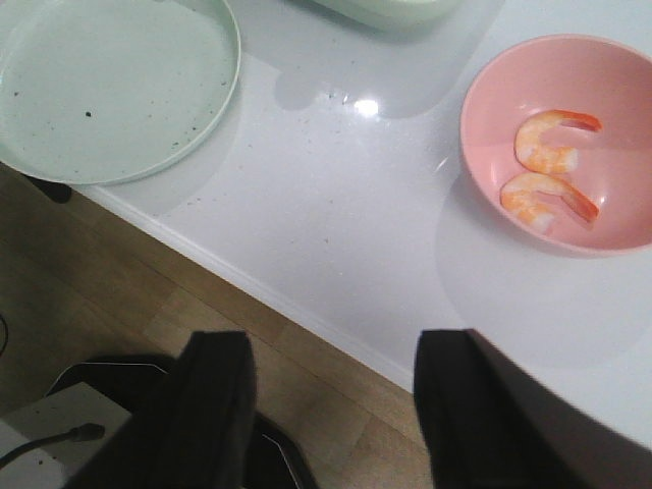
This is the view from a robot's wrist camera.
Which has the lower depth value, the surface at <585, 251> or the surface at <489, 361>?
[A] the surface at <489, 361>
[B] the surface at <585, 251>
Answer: A
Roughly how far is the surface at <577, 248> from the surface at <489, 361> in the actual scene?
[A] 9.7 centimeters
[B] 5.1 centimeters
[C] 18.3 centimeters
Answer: C
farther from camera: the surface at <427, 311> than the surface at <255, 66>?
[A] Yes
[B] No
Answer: B
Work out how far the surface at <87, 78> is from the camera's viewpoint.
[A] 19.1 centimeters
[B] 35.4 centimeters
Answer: B
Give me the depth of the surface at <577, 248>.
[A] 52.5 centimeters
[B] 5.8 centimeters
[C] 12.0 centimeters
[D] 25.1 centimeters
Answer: D
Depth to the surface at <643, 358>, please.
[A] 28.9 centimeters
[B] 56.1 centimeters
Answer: A
